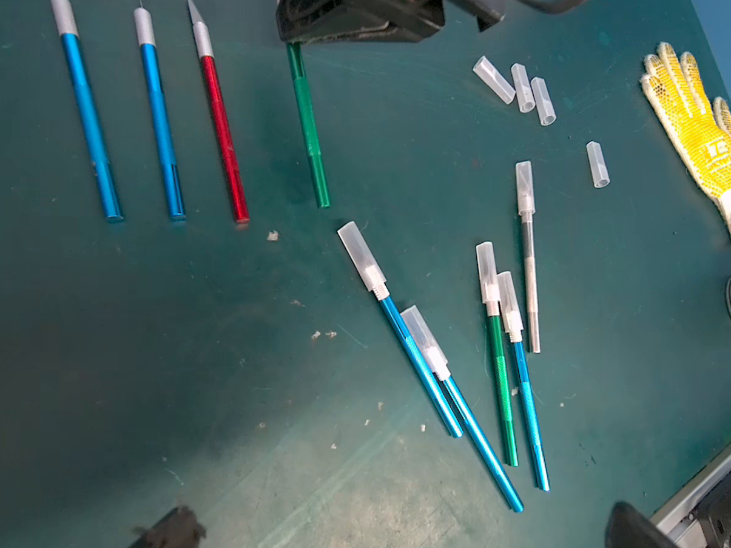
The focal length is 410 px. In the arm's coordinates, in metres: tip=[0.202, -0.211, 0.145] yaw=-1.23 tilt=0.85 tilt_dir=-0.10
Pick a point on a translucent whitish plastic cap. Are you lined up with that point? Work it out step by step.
Translucent whitish plastic cap: at (350, 233)
Spot straight below the gripper: (291, 446)
Error right in the picture ≈ 0.027 m
Error up in the picture ≈ 0.111 m
Picture right, in the arm's axes = (cos(yaw), sin(yaw)) = (cos(-1.23), sin(-1.23)) = (0.334, -0.942)
Picture up, in the arm's axes = (-sin(yaw), cos(yaw)) = (0.942, 0.334)
Move = error right × picture right + error up × picture up = 0.027 × (0.334, -0.942) + 0.111 × (0.942, 0.334) = (0.114, 0.012) m
Target = tip + move = (0.202, -0.211) + (0.114, 0.012) = (0.316, -0.199) m
Distance to move = √(0.114² + 0.012²) = 0.115 m
Lined up (within 0.02 m)? 0.115 ≥ 0.02, so no
